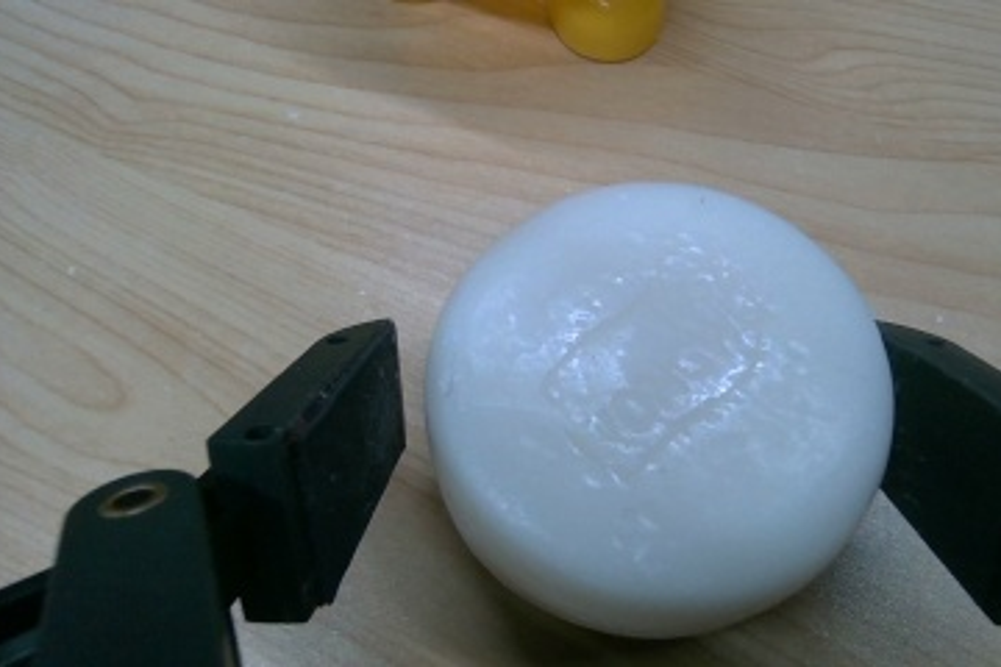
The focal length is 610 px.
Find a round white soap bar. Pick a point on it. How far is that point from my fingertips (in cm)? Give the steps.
Where the fingertips would meet: at (622, 368), depth ≈ 11.2 cm
Round white soap bar: at (660, 373), depth ≈ 7.5 cm
Ahead = object depth − fingertip depth = 7.5 − 11.2 = -3.7 cm
Right of the fingertips ≈ 0.2 cm
Down from the fingertips ≈ -0.1 cm
Total distance = √(ahead² + right² + down²) = √((-3.7)² + 0.2² + (-0.1)²) = 3.7 cm
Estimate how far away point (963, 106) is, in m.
0.151
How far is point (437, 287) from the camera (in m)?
0.128
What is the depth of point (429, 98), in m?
0.155
